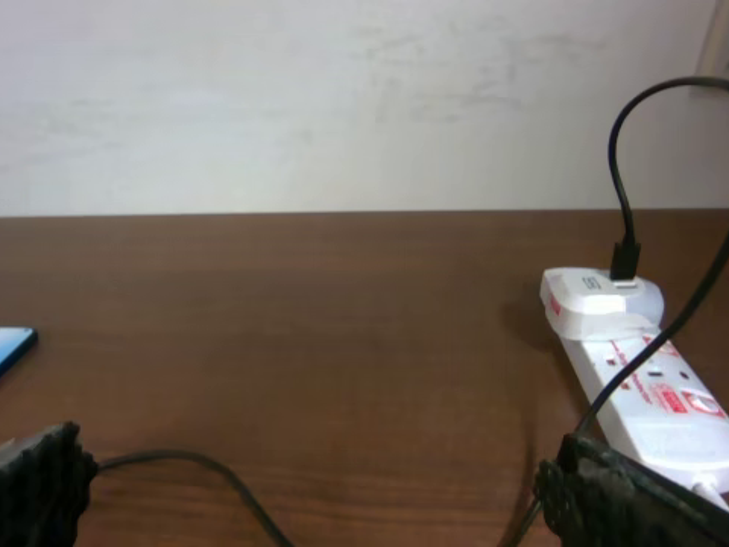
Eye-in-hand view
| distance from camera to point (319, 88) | 56 cm. |
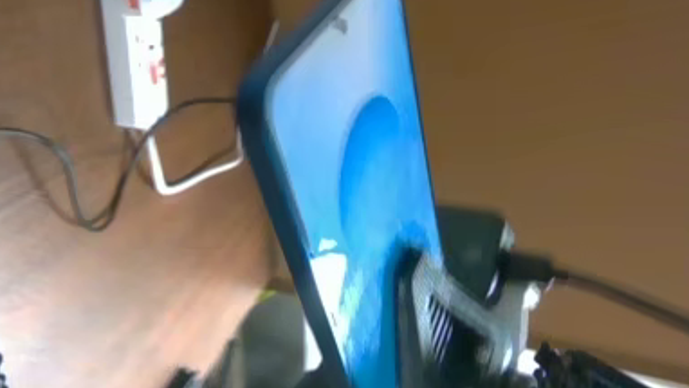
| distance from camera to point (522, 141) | 83 cm. |
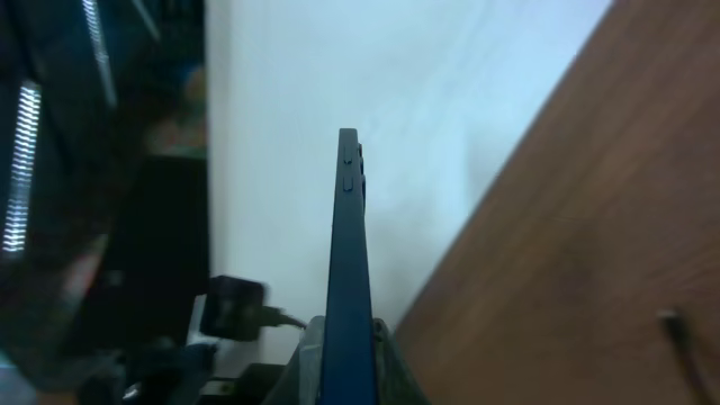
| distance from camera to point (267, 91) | 40 cm. |
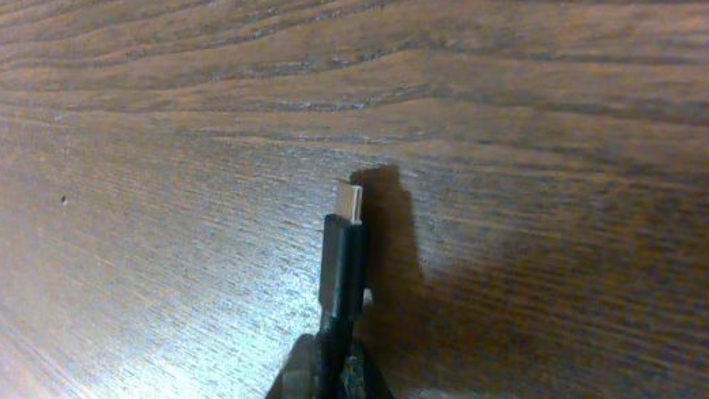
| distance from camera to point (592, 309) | 7 cm. |
